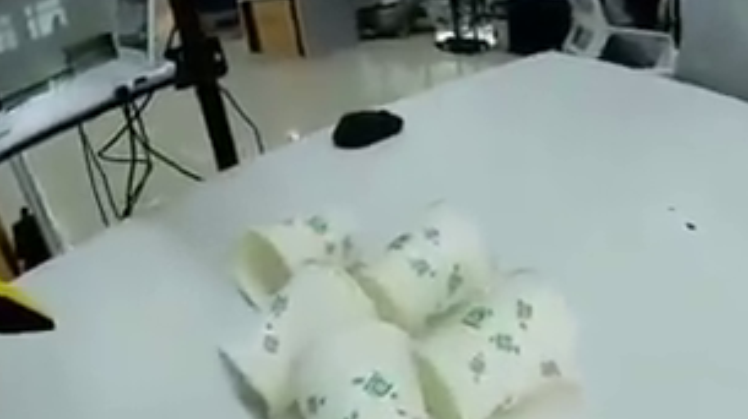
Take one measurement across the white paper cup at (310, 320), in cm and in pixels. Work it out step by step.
True size ≈ 9.1 cm
Opposite edges: (244, 389), (351, 278)
Apparent size = √((351 − 244)² + (389 − 278)²) = 154 px
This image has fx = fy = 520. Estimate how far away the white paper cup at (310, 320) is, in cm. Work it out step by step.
Distance = focal length × true size ÷ apparent size = 520 × 9.1 ÷ 154 = 30.7 cm
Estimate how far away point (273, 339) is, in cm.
29.4
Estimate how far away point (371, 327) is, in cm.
27.0
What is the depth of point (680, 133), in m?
0.556
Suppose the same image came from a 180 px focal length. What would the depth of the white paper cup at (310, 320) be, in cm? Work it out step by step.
Distance = focal length × true size ÷ apparent size = 180 × 9.1 ÷ 154 = 10.6 cm
